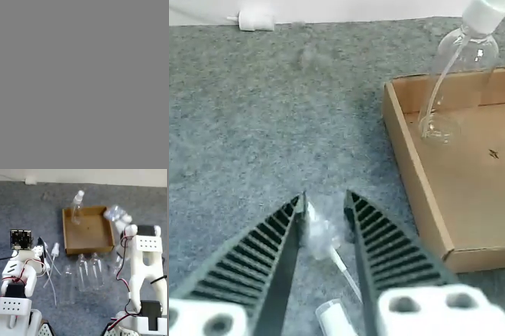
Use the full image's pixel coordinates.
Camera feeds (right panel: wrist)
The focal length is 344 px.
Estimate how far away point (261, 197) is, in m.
0.27
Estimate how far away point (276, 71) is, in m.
0.37
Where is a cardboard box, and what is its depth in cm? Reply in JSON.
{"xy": [489, 168], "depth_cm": 28.2}
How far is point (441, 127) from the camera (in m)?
0.31
